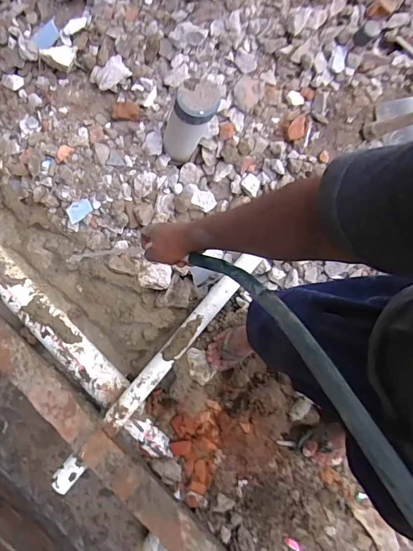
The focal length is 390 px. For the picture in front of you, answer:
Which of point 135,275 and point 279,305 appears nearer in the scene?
point 279,305

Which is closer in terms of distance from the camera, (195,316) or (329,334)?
(329,334)

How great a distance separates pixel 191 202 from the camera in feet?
4.29

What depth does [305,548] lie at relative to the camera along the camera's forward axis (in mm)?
1308

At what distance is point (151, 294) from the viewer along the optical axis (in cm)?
131.9

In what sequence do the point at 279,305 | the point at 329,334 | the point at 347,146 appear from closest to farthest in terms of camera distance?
the point at 279,305, the point at 329,334, the point at 347,146

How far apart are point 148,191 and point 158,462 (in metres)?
0.84

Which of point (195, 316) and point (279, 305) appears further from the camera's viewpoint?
point (195, 316)

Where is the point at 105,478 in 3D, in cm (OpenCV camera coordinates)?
(-31.1, 56.3, 117.6)

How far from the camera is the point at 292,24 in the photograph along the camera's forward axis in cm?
124.2

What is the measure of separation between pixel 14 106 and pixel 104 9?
45.1 cm

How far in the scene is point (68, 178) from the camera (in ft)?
3.75

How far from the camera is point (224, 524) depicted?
130.5 centimetres

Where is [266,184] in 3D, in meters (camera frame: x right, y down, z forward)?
(0.174, -0.315, 1.317)

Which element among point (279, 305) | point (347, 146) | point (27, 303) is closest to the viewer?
point (279, 305)

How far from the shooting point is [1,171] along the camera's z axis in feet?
3.91

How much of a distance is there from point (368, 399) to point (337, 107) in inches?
41.48

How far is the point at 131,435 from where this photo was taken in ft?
4.21

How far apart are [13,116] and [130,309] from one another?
78.8cm

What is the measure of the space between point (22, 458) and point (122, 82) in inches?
57.42

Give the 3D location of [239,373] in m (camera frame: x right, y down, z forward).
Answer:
(0.074, 0.284, 1.309)

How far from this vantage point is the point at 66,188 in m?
1.15

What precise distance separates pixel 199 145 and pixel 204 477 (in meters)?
1.05
